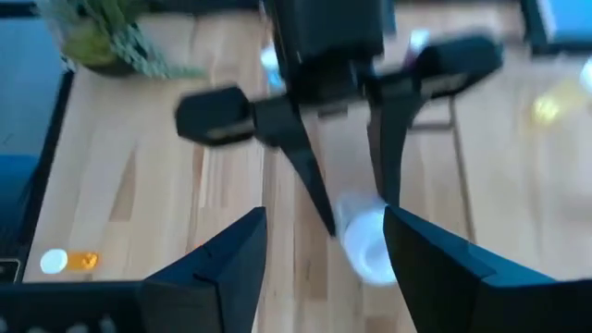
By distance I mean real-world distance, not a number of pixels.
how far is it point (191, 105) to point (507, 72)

The distance is about 28.8 cm.

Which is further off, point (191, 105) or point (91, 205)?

Point (91, 205) is further.

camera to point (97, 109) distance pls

Maybe 45.8 cm.

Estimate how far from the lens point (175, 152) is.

About 43.3 cm from the camera.

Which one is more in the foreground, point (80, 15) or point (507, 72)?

Point (507, 72), I think.

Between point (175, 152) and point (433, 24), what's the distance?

About 44.5 cm, straight-line.

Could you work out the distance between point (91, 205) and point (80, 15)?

Best guess: 26.8 cm.

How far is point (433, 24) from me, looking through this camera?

It's roughly 47.4 cm from the lens.

